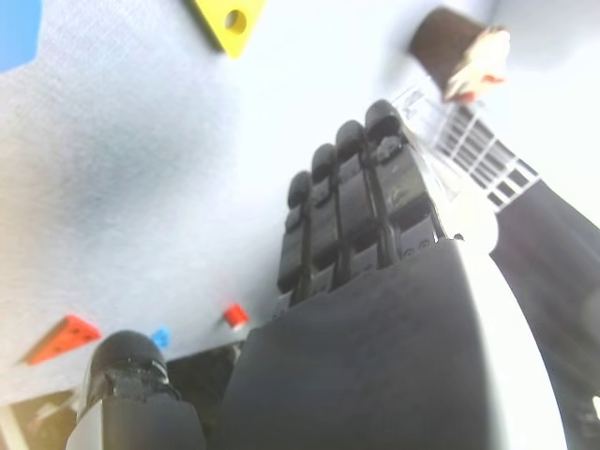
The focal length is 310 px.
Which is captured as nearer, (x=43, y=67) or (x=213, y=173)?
(x=43, y=67)

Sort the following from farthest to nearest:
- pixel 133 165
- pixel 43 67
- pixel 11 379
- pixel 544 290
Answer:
pixel 544 290
pixel 11 379
pixel 133 165
pixel 43 67

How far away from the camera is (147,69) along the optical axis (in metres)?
0.14

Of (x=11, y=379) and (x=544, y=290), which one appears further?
(x=544, y=290)

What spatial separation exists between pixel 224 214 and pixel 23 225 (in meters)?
0.14

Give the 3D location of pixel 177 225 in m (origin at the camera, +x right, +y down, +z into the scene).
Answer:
(-0.111, -0.010, 0.239)

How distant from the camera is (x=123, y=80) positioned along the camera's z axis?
135 mm

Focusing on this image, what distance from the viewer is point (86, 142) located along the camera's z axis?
145mm

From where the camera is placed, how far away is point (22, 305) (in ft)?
0.63

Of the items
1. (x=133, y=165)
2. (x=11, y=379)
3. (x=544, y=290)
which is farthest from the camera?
(x=544, y=290)

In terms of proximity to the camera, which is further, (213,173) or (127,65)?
(213,173)

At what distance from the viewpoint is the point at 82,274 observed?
209 mm

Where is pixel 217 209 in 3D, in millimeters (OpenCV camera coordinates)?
(-86, -25, 260)

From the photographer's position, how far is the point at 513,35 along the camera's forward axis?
0.33 meters

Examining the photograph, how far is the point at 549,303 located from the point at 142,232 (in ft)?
3.03

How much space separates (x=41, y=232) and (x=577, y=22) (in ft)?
1.51

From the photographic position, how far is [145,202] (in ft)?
0.65

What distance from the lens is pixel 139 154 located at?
0.17 m

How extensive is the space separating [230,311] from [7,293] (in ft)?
1.01

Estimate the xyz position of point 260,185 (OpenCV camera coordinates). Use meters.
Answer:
(-0.054, -0.048, 0.275)

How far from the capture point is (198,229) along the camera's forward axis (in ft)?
0.86

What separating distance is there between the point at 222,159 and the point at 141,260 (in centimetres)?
10.5

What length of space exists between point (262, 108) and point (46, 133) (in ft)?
0.39
